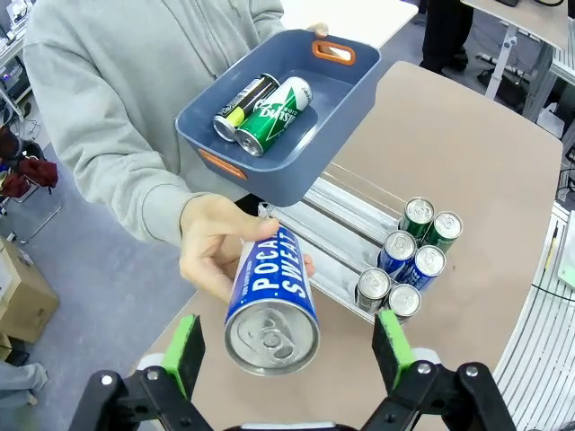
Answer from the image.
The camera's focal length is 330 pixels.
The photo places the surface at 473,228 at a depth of 25 inches.
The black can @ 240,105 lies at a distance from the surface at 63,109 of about 10 inches.
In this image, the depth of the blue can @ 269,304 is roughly 6 inches.
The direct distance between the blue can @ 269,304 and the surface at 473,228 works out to 25 inches.
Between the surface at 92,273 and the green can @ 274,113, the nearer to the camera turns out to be the green can @ 274,113.
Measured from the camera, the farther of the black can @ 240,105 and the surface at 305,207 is the surface at 305,207.
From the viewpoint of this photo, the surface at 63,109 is 14 inches away.
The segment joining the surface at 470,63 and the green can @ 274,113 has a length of 103 inches.
